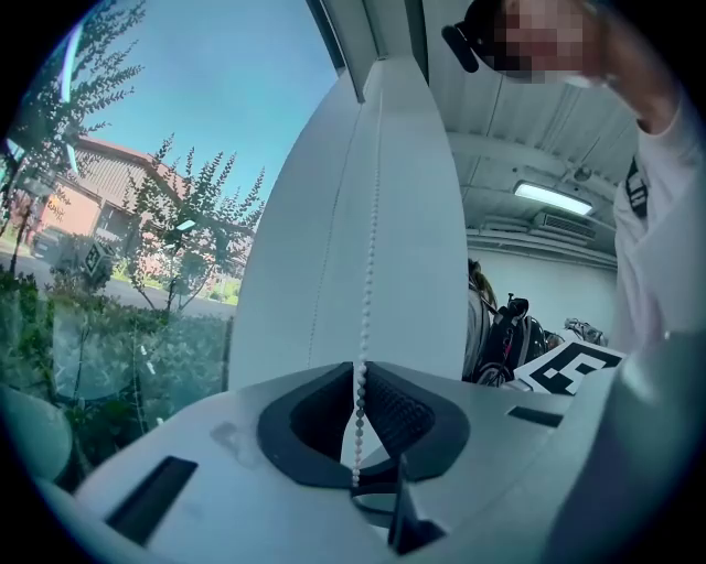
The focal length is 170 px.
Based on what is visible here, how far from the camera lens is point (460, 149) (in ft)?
3.59

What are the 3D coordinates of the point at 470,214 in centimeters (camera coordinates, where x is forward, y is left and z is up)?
(209.8, -172.5, 101.8)

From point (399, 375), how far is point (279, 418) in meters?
0.06

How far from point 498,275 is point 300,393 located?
307.6 centimetres

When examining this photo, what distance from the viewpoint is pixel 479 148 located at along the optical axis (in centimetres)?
102.8

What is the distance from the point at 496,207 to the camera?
70.28 inches

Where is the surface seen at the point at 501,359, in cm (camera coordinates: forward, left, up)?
(41.1, -47.9, -25.5)

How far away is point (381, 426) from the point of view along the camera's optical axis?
0.08m

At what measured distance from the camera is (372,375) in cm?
8.6

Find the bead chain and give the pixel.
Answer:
[370,255]

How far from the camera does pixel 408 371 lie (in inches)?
3.20

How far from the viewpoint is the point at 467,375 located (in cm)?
47.7

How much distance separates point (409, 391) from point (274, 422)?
56 mm

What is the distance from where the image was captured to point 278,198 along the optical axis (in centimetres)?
32.4
